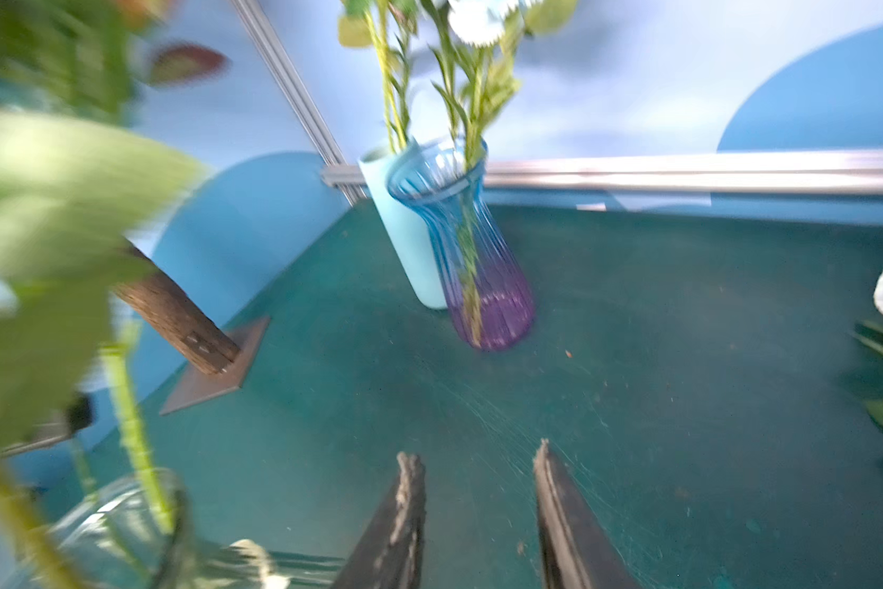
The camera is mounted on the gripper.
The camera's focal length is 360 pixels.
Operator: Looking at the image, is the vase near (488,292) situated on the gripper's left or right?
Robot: right
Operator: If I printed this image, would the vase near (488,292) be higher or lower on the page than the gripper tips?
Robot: higher
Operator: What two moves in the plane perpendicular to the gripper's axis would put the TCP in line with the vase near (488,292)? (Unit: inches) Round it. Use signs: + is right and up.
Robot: [1, -4]
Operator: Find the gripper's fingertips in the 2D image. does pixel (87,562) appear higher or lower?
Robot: lower
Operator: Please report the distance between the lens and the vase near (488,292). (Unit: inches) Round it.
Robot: 15
